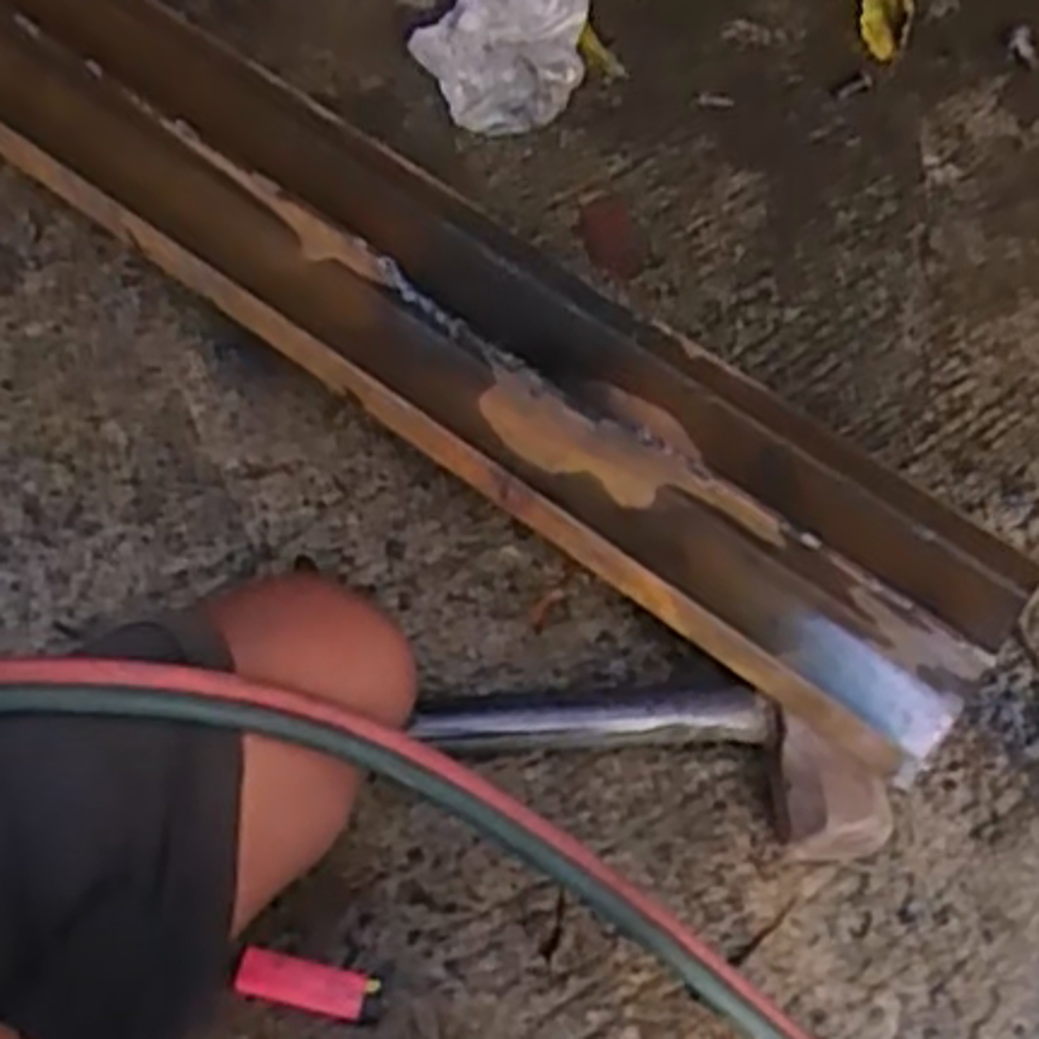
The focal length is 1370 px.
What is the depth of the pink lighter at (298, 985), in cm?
72.1
